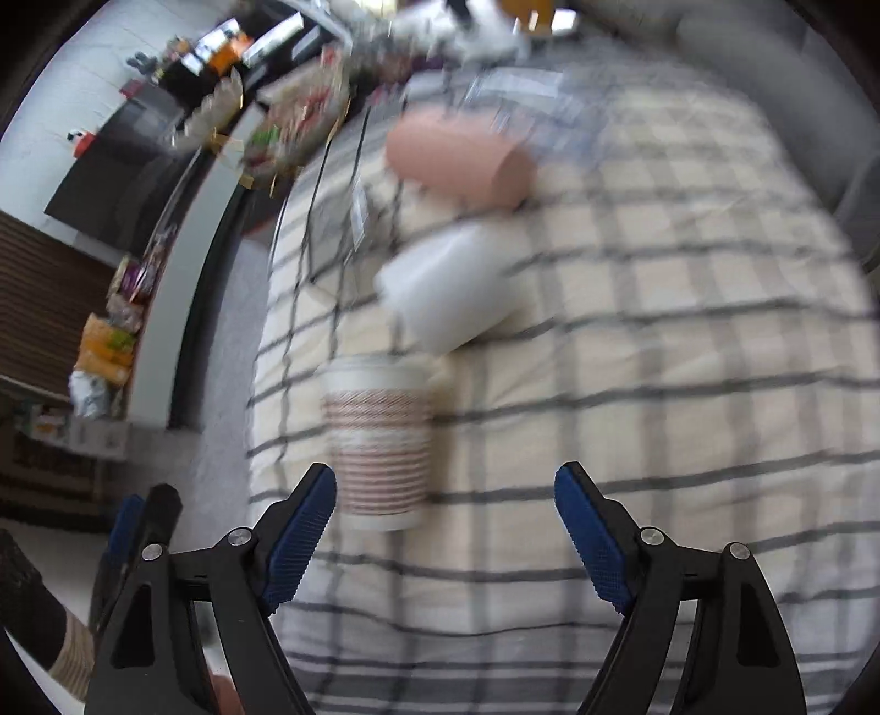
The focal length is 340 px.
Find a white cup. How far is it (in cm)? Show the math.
Pixel: (451, 286)
Opposite edges: (400, 318), (507, 253)
Span in pixels = sqrt((507 - 400)^2 + (318 - 253)^2) = 125 px
Actual span ≈ 6.5 cm
Distance = focal length * actual span / span in pixels = 340 * 6.5 / 125 = 17.7 cm
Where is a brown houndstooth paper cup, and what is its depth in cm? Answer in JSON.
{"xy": [380, 440], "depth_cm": 16.4}
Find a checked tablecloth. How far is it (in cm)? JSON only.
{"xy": [688, 341], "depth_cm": 16.2}
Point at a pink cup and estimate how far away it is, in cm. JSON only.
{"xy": [462, 159], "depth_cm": 20.0}
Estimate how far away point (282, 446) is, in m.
0.271
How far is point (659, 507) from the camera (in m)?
0.150
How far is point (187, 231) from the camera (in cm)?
111.9
